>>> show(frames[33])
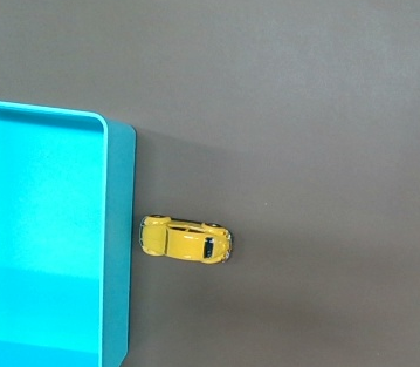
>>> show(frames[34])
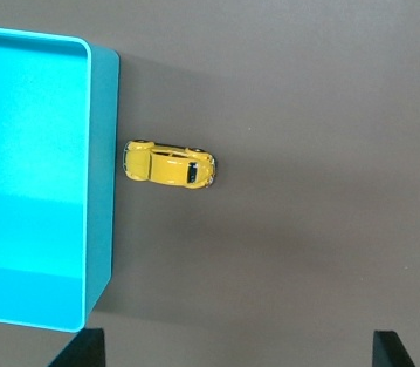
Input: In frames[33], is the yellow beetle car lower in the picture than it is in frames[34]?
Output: yes
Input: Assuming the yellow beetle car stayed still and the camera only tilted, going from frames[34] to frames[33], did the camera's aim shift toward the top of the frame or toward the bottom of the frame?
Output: toward the top of the frame
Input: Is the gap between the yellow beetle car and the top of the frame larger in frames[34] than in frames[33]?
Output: no
